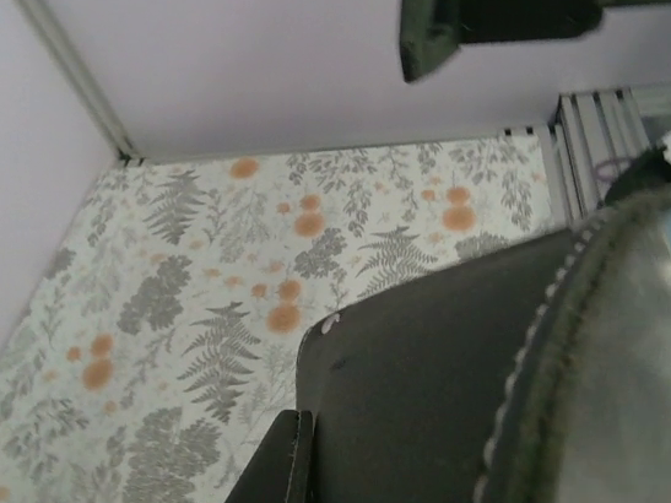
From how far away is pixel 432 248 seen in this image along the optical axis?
0.654 meters

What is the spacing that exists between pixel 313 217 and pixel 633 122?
44.5cm

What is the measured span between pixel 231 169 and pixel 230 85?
0.431 feet

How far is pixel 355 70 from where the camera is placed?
2.547 ft

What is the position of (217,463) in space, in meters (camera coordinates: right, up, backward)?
(-0.121, -0.216, -0.539)

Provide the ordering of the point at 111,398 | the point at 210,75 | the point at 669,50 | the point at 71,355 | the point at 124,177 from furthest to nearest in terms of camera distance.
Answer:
the point at 124,177, the point at 210,75, the point at 669,50, the point at 71,355, the point at 111,398

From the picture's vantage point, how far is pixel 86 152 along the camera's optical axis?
0.863 metres

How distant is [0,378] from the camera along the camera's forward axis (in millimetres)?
660

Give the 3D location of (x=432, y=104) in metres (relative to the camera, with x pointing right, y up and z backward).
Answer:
(0.147, 0.223, -0.811)

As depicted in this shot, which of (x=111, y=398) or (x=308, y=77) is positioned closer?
(x=111, y=398)

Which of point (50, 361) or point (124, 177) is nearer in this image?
point (50, 361)

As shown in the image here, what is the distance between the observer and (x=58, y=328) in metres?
0.693

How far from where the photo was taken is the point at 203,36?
759 mm

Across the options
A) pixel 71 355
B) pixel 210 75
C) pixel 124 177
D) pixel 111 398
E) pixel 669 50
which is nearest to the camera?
pixel 111 398

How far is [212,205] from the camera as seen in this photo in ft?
2.568

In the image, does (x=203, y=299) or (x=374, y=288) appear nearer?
(x=374, y=288)

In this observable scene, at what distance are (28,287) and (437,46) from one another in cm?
74.2

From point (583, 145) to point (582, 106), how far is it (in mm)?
80

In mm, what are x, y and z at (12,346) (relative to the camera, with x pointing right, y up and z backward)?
(-432, -127, -691)

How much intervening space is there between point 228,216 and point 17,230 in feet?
0.962

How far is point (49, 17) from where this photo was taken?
0.749 meters

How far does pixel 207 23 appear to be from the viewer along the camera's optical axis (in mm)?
742

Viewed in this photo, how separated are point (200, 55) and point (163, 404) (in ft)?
1.649
